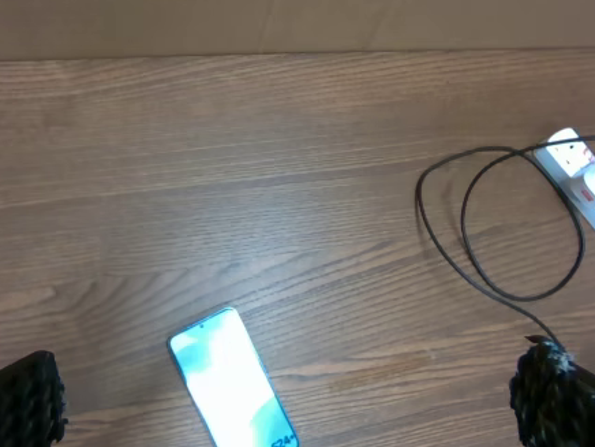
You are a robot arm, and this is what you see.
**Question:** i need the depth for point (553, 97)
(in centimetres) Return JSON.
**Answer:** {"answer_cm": 66.6}

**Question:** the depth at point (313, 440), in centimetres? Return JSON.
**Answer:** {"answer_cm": 46.0}

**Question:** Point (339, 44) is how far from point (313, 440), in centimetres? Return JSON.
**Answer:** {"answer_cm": 47.0}

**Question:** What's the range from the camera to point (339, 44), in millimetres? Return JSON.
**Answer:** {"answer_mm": 573}

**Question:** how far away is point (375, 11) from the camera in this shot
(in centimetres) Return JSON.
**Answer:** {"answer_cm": 52.8}

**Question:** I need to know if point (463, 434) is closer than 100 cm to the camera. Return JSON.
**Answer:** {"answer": true}

